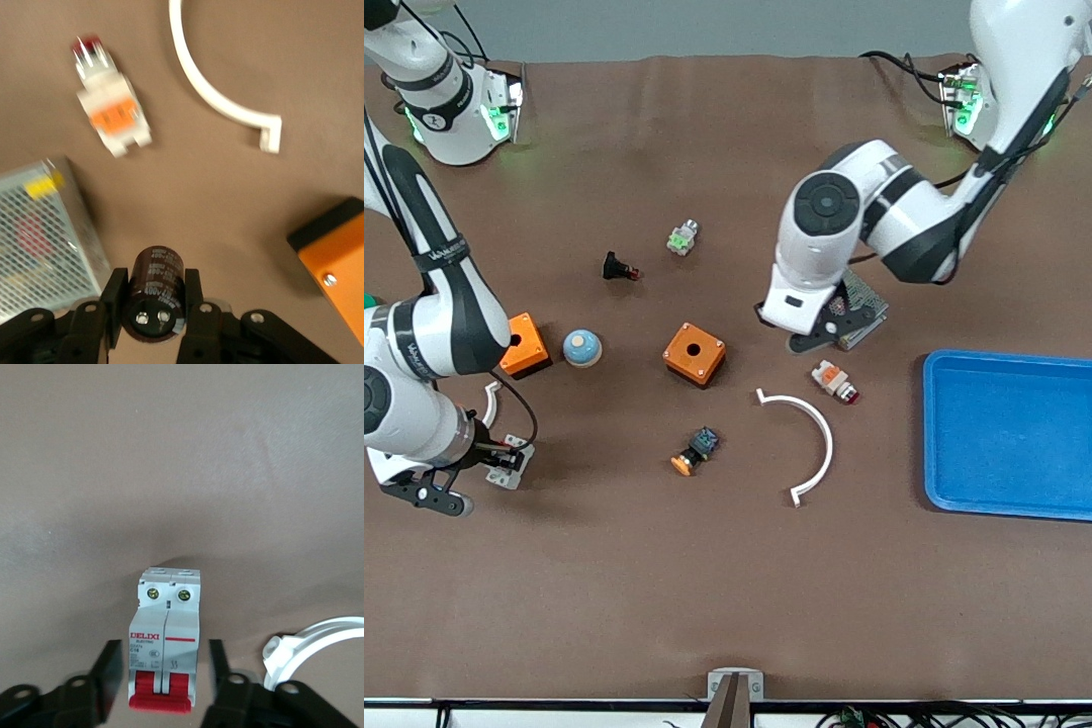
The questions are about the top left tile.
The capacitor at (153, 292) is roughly 2.5 cm across.
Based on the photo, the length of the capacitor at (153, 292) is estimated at 4.7 cm.
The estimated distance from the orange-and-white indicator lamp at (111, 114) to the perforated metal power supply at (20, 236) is 11.5 cm.
